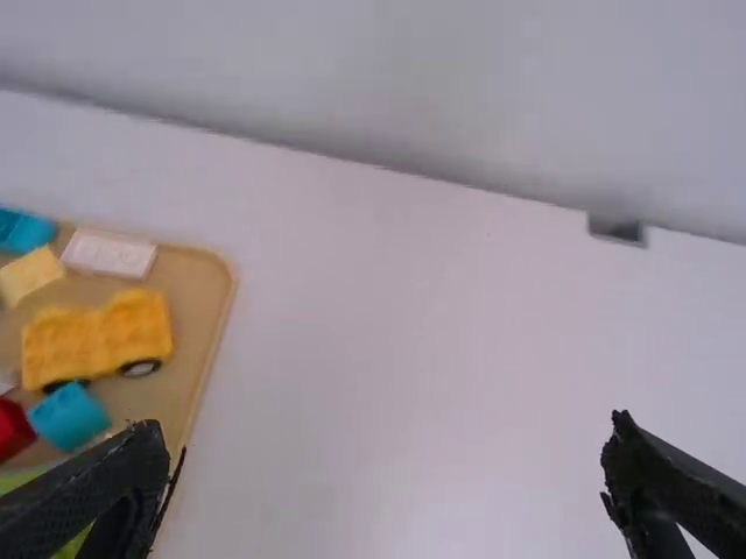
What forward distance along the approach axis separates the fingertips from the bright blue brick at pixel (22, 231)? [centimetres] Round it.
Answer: About 26 cm
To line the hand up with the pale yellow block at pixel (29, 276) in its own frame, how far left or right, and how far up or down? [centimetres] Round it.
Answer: Left by 26 cm, then down by 7 cm
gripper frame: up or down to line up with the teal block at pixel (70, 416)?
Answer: Down
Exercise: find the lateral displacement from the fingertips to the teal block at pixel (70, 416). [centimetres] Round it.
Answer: Left by 20 cm
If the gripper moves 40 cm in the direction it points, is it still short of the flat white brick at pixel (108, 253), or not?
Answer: No
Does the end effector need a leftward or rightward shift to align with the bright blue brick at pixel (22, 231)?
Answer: Left
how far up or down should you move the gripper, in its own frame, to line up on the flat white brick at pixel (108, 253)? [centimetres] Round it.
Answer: Down by 7 cm
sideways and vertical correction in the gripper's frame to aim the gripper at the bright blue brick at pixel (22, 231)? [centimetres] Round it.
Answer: Left by 28 cm, then down by 4 cm
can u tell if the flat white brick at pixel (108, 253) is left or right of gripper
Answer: Left
